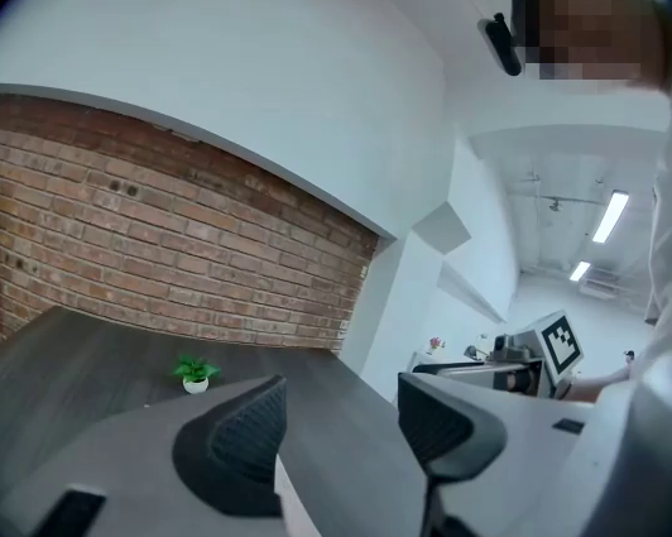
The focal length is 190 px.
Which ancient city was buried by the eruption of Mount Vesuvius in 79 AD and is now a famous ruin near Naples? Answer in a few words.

Pompeii

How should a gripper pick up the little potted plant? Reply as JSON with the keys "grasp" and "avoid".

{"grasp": "the sides of the white pot, gently", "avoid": "squeezing the green leaves"}

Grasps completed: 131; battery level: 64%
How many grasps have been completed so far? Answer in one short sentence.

So far, 131 grasps have been completed.

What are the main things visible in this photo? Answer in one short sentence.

There is a small potted plant, a dark surface, a brick wall, black gripper fingers, a device with a black-and-white square marker, ceiling lights and part of a person.

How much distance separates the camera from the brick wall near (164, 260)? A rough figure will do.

Roughly 525 millimetres.

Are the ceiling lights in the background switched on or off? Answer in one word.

On

